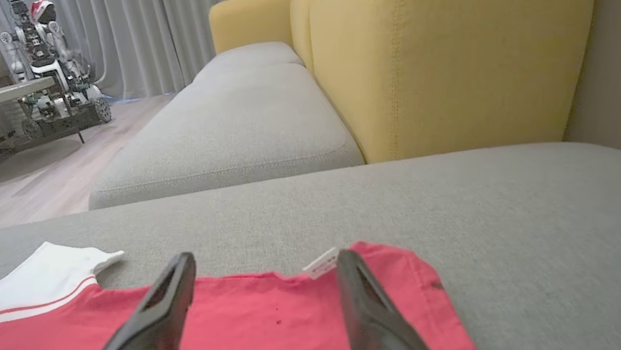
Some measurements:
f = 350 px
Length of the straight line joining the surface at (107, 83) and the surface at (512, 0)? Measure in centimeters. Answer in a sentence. Measured in 3D, the distance from the surface at (107, 83) to the surface at (512, 0) is 357.3 centimetres.
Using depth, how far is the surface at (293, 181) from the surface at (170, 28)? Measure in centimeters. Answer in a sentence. A straight line from the surface at (293, 181) to the surface at (170, 28) would be 327.3 centimetres long.
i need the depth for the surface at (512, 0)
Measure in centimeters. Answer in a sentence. Measured from the camera, the surface at (512, 0) is 51.9 centimetres away.
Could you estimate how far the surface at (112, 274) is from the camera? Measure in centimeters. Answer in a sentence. In camera coordinates, the surface at (112, 274) has a depth of 30.7 centimetres.
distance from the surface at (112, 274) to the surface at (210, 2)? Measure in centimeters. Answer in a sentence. The surface at (112, 274) and the surface at (210, 2) sit about 332.7 centimetres from each other.
